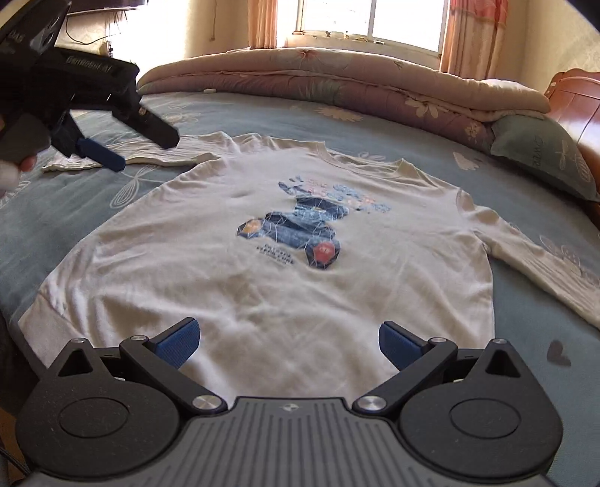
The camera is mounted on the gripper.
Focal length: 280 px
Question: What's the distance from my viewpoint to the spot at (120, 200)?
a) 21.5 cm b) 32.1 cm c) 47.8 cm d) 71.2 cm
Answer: b

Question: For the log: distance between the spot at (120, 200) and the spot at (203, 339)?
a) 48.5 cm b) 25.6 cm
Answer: b

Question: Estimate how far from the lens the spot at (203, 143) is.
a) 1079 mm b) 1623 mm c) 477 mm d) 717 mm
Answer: c

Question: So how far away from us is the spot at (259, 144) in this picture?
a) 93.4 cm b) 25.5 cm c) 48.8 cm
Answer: c

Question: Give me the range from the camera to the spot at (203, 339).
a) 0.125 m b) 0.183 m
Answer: b

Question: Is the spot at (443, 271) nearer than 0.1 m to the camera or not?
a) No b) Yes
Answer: a

